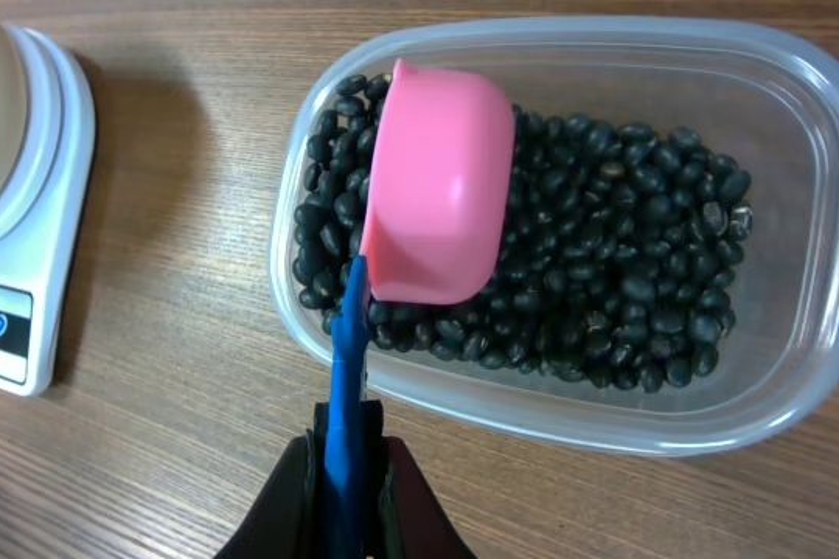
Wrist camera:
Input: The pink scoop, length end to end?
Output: About 2.6 inches.
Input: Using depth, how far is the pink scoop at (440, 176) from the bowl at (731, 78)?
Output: About 3.3 inches.
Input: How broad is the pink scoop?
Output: About 1.5 inches.
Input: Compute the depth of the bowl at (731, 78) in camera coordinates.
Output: About 5.3 inches.
